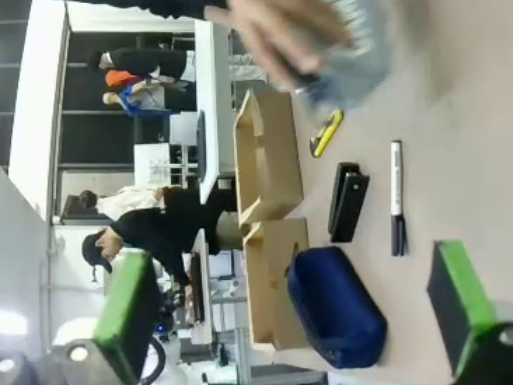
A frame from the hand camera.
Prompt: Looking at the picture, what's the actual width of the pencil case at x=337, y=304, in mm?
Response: 103 mm.

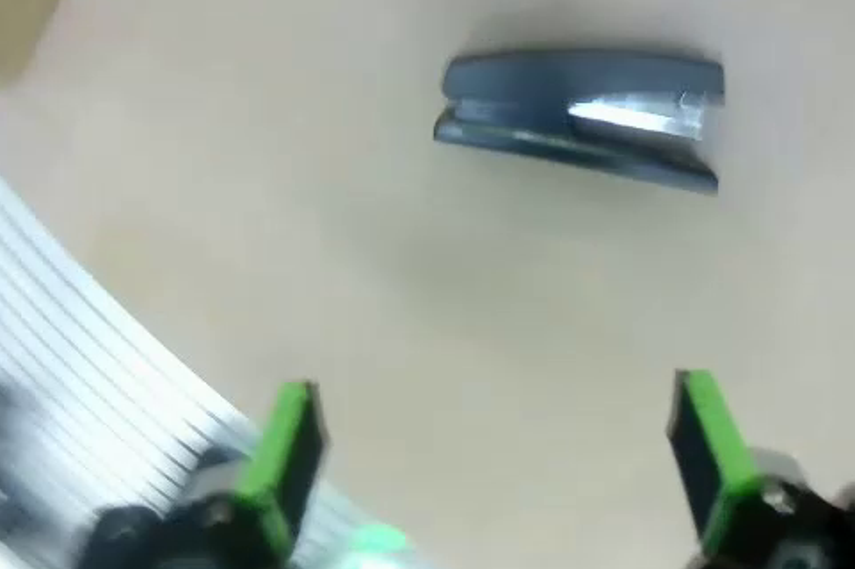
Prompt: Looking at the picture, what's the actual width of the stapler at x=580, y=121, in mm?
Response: 49 mm.

